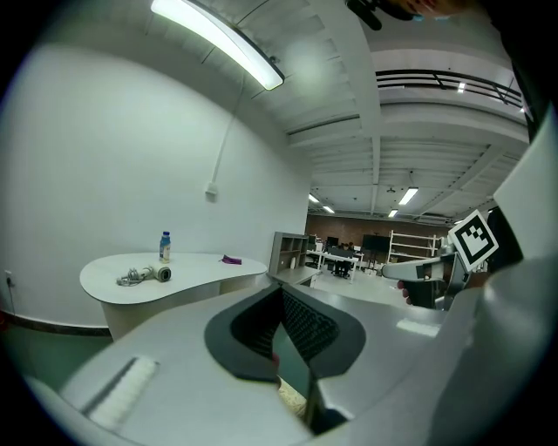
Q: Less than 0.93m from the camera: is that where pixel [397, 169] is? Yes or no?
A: no
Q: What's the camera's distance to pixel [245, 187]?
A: Estimated at 1.45m.
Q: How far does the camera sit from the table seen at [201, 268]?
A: Close to 0.78m.
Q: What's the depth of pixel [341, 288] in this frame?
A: It's about 3.29m away.
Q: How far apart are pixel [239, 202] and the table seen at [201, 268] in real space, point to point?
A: My estimate is 0.82m.
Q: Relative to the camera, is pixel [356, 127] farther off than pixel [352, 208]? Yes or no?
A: no
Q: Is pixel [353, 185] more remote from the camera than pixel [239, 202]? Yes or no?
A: yes
